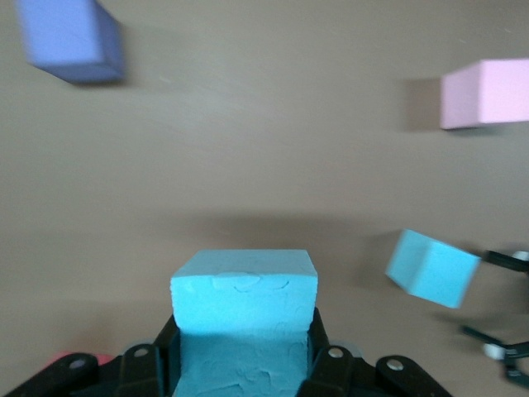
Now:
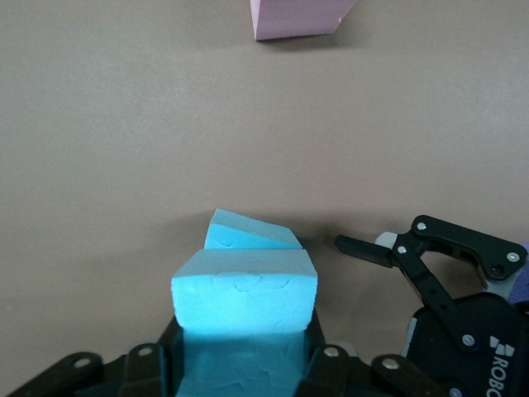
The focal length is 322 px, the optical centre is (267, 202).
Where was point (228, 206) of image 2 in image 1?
[412, 225]
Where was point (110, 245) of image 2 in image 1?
[340, 245]
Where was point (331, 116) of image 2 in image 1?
[480, 174]
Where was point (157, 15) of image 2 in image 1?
[389, 109]
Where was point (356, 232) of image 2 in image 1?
[485, 247]
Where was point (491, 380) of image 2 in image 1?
out of view
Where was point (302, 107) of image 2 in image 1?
[464, 168]
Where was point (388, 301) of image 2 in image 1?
[498, 291]
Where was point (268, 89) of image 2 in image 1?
[445, 156]
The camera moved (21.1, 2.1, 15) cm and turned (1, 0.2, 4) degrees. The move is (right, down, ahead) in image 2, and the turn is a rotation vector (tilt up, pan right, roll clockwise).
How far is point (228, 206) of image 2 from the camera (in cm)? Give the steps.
In image 1: (412, 225)
Lens distortion: small
Corrected for the turn = (412, 225) rotated by (-1, -0.2, -4) degrees = (412, 220)
Parallax in x = 412 - 228 = 184 px
Pixels from centre = 412 - 267 = 145 px
Depth = (focal length × move right - pixels from centre × move ahead) / parallax = (322 × 21.1 - 145 × 15) / 184 = (6794.2 - 2175) / 184 = 4619.2 / 184 = 25.1 cm
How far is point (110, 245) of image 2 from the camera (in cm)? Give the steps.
In image 1: (340, 245)
Lens distortion: small
Corrected for the turn = (340, 245) rotated by (-1, -0.2, -4) degrees = (342, 246)
Parallax in x = 342 - 110 = 232 px
Pixels from centre = 342 - 267 = 75 px
Depth = (focal length × move right - pixels from centre × move ahead) / parallax = (322 × 21.1 - 75 × 15) / 232 = (6794.2 - 1125) / 232 = 5669.2 / 232 = 24.4 cm
